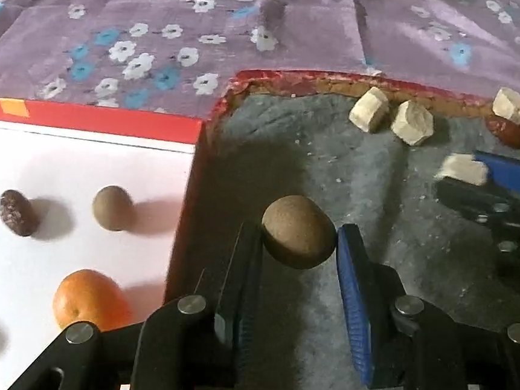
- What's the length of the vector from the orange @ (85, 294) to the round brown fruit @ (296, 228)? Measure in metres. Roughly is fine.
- 0.09 meters
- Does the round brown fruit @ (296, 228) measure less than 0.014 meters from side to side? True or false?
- false
